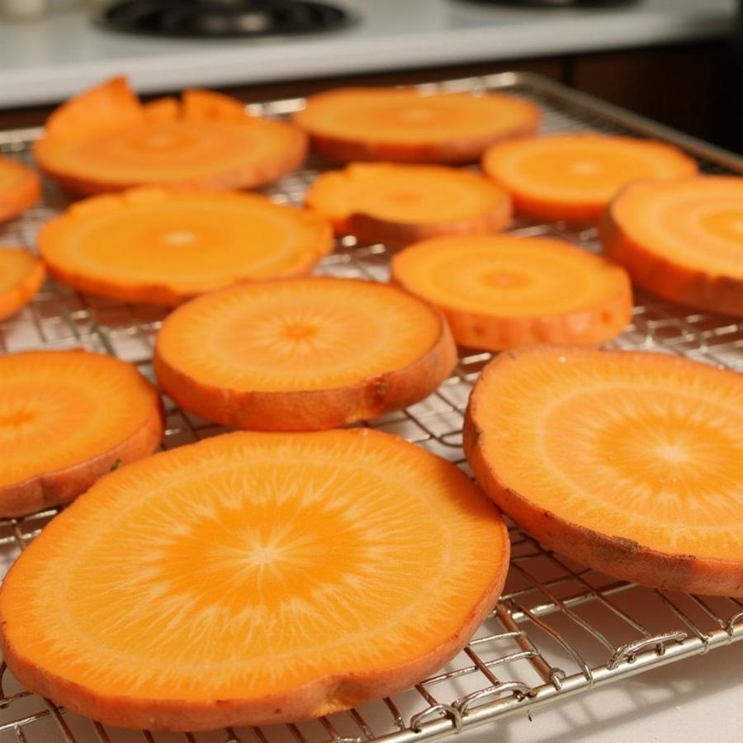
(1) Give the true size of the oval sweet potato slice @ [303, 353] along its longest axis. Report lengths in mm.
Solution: 58 mm
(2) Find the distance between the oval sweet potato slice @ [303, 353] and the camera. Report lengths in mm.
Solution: 315 mm
